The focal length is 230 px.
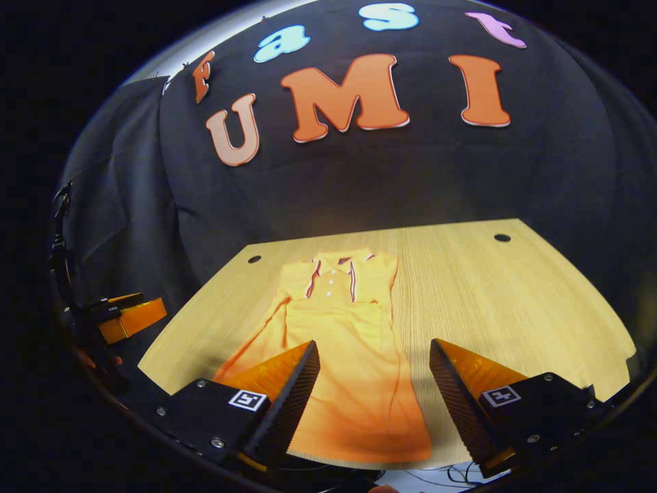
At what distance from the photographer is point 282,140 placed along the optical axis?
0.640 metres

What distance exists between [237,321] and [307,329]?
196 millimetres

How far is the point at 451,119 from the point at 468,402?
686 mm

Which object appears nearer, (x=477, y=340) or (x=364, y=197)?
(x=477, y=340)

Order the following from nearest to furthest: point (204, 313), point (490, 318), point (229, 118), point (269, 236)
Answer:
point (490, 318), point (204, 313), point (229, 118), point (269, 236)

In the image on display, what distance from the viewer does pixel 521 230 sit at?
1.588ft

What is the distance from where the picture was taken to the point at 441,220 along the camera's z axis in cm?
65.8

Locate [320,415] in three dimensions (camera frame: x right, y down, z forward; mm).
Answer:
(-25, 253, 211)

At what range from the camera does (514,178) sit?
0.475 meters

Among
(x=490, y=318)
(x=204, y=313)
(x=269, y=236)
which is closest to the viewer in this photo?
(x=490, y=318)

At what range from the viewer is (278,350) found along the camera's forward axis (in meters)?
0.336

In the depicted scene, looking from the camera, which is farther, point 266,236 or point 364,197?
point 266,236

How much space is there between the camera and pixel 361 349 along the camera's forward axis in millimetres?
309

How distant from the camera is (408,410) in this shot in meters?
0.189

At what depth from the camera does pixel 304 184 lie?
2.355ft

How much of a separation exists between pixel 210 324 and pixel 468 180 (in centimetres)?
86.2

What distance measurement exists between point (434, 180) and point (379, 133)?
9.23 inches

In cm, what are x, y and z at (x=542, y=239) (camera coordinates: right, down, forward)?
(60.2, -3.0, 40.4)

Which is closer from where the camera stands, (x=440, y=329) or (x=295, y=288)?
(x=440, y=329)

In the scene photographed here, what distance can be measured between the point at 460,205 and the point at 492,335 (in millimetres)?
509

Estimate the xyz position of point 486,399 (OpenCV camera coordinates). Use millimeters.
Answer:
(59, 71, 49)

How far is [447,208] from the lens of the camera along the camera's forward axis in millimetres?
627

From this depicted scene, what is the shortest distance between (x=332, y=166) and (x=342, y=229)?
25.5 cm
